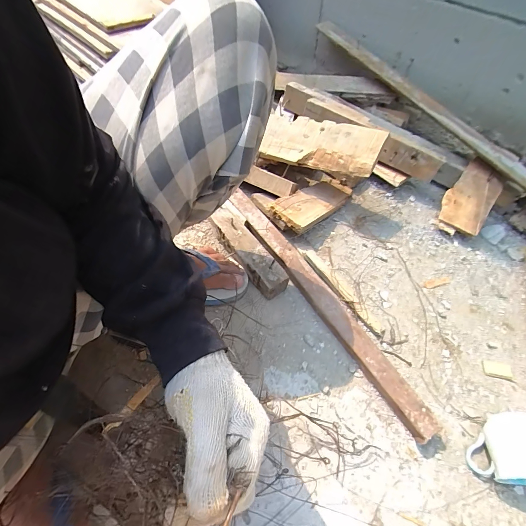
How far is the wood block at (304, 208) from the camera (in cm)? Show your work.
Edges: (274, 221), (331, 184)
Physical size ~ 14.4 cm
Size in pixels = sqrt((331 - 274)**2 + (221 - 184)**2) = 68 px
Focal length ~ 300 px
Distance from the camera = focal length * physical size / size in pixels = 300 * 14.4 / 68 = 63.5 cm
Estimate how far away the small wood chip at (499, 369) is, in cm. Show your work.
Edges: (482, 367), (512, 373)
Physical size ~ 4.9 cm
Size in pixels = sqrt((512 - 482)**2 + (373 - 367)**2) = 31 px
Distance from the camera = focal length * physical size / size in pixels = 300 * 4.9 / 31 = 47.4 cm
